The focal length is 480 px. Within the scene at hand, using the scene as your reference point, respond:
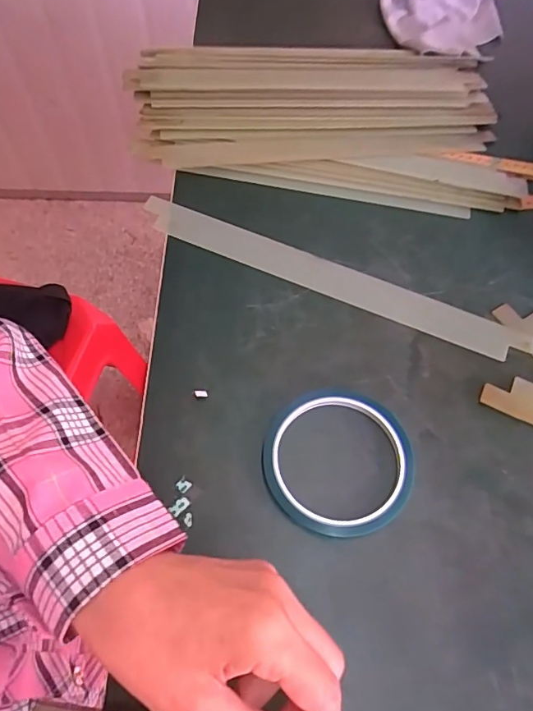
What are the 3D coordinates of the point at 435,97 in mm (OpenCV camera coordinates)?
(151, -230, 441)

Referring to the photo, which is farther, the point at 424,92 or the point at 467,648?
the point at 424,92

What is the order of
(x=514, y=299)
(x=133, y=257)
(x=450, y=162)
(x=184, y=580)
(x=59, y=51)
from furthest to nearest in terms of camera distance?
(x=133, y=257) > (x=59, y=51) > (x=450, y=162) > (x=514, y=299) > (x=184, y=580)

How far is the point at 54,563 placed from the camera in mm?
206

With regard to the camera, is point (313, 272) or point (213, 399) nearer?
point (213, 399)

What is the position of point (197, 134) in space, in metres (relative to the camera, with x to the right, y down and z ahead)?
(-0.060, -0.192, 0.425)

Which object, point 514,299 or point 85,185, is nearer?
point 514,299

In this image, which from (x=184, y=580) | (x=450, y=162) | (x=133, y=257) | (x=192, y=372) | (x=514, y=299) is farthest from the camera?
(x=133, y=257)

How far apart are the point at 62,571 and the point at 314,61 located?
472 mm

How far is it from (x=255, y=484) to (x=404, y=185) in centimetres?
28.0

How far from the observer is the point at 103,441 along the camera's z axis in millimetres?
266

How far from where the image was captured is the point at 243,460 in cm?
30.2

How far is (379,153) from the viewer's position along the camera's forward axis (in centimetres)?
42.6

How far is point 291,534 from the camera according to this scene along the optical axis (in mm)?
280

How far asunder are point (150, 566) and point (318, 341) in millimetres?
191

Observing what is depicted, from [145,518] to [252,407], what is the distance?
0.108 meters

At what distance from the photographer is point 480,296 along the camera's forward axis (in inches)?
14.40

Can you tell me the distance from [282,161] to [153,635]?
0.363m

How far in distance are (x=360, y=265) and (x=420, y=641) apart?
254 mm

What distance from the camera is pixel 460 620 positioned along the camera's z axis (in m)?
0.263

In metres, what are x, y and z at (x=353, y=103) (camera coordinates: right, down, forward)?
(0.077, -0.224, 0.438)

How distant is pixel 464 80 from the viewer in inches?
17.28

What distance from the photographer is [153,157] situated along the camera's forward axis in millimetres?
413
